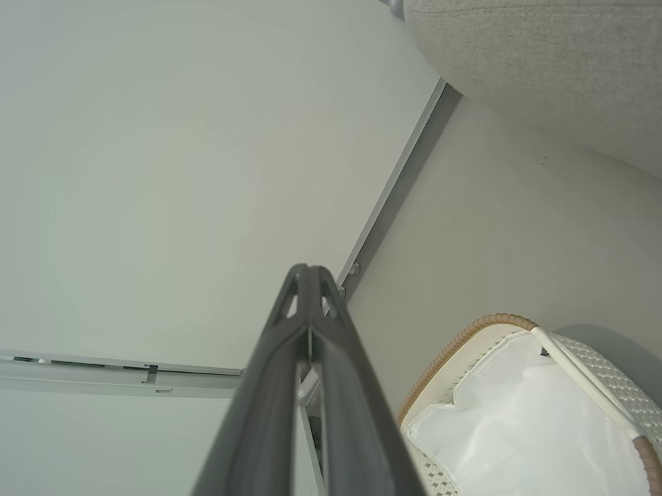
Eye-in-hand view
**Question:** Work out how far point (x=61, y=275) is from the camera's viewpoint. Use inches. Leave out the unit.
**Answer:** 26.0

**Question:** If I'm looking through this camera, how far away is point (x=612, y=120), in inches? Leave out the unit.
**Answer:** 8.8

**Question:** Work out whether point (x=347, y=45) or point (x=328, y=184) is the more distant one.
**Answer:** point (x=328, y=184)

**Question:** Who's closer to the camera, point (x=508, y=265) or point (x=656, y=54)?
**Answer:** point (x=656, y=54)

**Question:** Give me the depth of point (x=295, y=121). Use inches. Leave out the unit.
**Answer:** 25.2

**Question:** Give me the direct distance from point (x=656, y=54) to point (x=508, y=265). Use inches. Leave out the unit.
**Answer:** 16.9

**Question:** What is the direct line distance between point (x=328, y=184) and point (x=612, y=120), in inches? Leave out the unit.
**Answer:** 21.2

